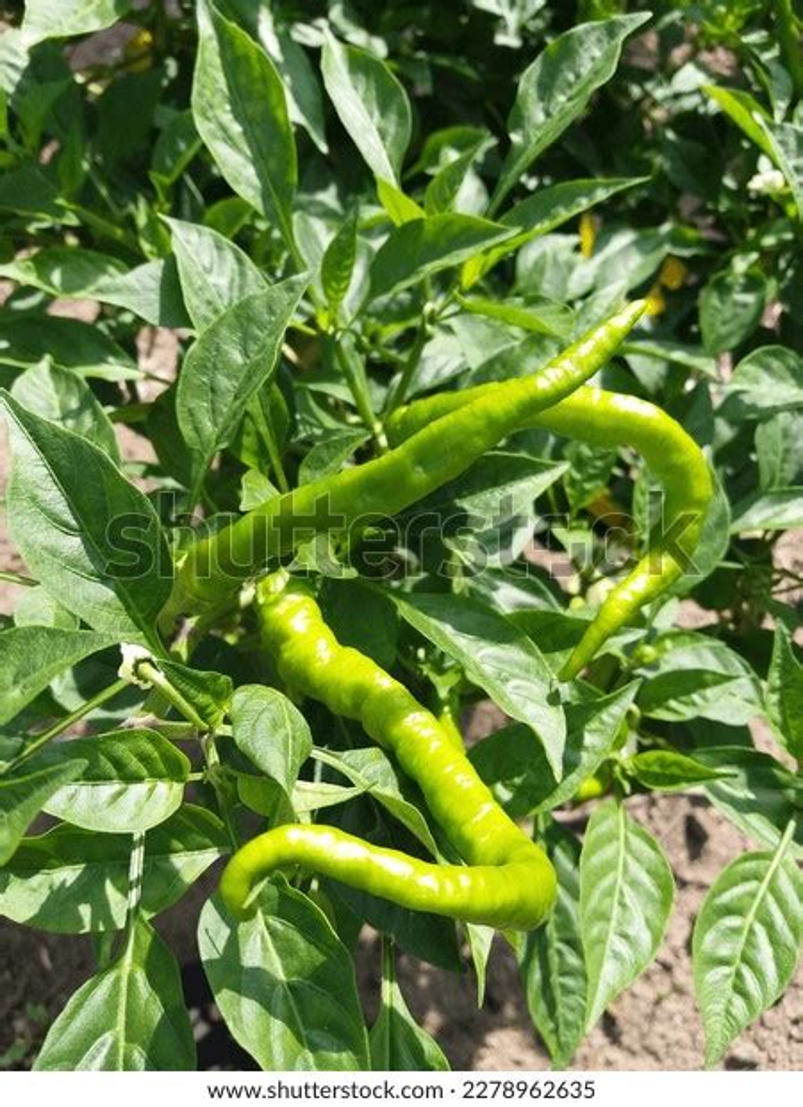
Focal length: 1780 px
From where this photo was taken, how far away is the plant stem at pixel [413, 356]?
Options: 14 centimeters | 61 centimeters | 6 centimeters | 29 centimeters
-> 61 centimeters
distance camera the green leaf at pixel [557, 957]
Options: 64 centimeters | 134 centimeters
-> 64 centimeters
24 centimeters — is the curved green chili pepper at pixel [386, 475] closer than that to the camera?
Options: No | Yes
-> No
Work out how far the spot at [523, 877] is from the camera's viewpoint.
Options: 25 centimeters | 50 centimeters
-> 50 centimeters
